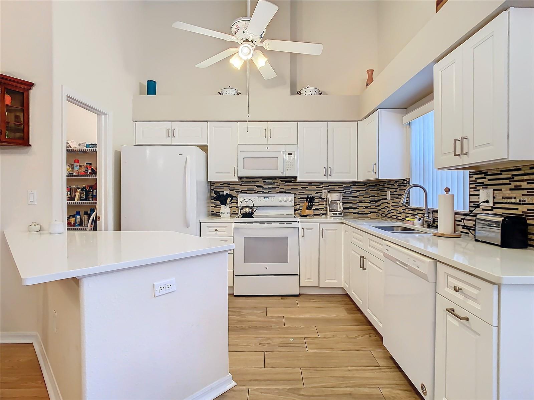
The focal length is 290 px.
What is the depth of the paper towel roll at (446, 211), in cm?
195.5
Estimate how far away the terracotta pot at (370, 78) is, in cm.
348.0
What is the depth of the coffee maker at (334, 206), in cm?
362.5
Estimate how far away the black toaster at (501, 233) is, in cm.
156.8
